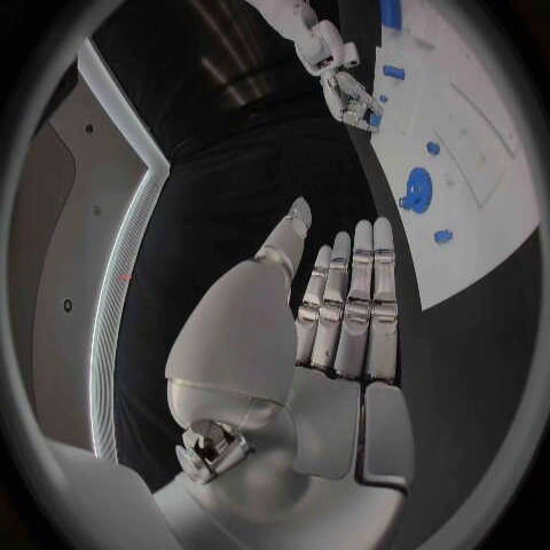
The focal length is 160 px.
### how far is it the surface at [411, 236] to the surface at [157, 144]
(Unit: cm) Round it. Reply in plain English.
Just about 231 centimeters.

### Give me the depth of the surface at [325, 233]. (Unit: cm) Round it. Reply in plain English.
Depth: 67 centimeters.

### Depth ordering question: the surface at [165, 177] in front of the surface at [413, 254] relative to the camera? (yes/no)
No.

### If I drew a straight line from the surface at [191, 288] to the surface at [165, 177], how long would it be? (Unit: cm) Round it. Reply in plain English.
Somewhere around 139 centimeters.

### Distance of the surface at [411, 236] from camera < 10 centimeters? (yes/no)
No.

### Estimate the distance between the camera and the surface at [195, 219]. (Unit: cm) Round it. Reply in plain English.
98 centimeters, roughly.

